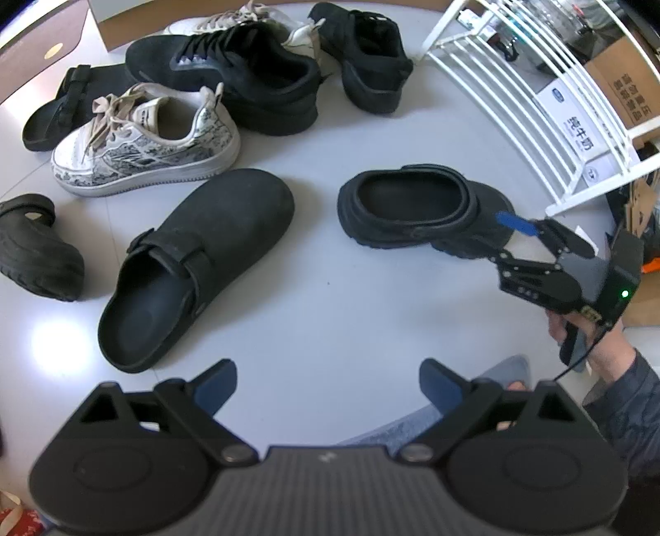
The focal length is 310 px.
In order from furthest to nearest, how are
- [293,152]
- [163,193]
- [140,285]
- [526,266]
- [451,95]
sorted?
[451,95], [293,152], [163,193], [140,285], [526,266]

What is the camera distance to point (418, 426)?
14.96 inches

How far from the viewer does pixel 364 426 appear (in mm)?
373

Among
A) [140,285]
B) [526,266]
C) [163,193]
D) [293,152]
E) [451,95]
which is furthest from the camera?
[451,95]

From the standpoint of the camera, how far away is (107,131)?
0.25m

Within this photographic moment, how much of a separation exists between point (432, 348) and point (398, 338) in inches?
2.21

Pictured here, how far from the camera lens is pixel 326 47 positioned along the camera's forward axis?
0.40 m

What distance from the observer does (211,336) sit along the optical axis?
1.131 feet

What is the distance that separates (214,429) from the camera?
0.227ft

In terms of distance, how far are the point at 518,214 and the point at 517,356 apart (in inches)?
10.11

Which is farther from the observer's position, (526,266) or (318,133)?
(318,133)

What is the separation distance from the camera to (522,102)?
0.52m

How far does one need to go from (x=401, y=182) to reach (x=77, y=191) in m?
0.44

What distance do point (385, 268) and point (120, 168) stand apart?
1.213ft

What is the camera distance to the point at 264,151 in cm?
37.9

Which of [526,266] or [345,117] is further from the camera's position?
[345,117]

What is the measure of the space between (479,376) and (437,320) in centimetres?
12.2

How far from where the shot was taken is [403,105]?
1.433ft

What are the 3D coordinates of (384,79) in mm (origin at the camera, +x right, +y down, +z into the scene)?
(82, -302, 352)

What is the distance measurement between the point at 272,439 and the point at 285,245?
247mm

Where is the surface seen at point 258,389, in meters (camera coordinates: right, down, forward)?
(-0.084, 0.119, 0.350)

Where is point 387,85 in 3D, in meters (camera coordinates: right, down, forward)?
(0.089, -0.299, 0.363)

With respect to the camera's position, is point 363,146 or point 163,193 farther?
point 363,146
